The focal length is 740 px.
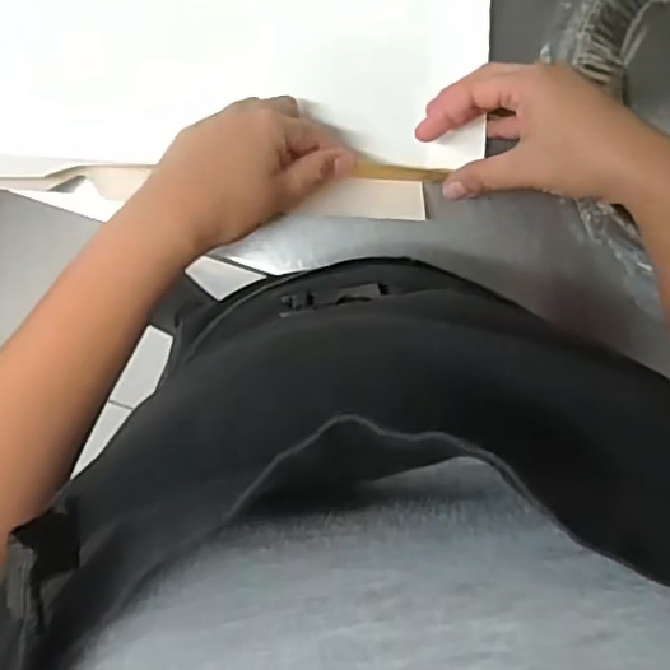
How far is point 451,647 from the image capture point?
0.580 feet

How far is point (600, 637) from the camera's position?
17.7 cm

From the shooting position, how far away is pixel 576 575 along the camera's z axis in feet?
0.61

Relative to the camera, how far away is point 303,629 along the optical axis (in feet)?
0.59

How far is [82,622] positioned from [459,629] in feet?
0.29

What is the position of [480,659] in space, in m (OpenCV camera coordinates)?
(0.030, 0.064, 0.175)

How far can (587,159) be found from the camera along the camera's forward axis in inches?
14.73

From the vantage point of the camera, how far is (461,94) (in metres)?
0.43

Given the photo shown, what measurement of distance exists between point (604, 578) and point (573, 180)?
0.810ft

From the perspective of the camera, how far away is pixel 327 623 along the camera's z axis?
0.597ft

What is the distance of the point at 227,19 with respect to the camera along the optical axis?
1.725 ft

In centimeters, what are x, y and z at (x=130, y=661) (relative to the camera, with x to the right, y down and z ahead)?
(-4.6, 6.9, 17.9)

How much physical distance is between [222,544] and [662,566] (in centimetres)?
10.4

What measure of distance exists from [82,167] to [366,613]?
383 mm

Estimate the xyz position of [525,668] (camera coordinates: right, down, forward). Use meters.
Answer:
(0.038, 0.065, 0.174)

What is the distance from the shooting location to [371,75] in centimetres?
50.2

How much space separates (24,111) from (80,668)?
1.550 feet
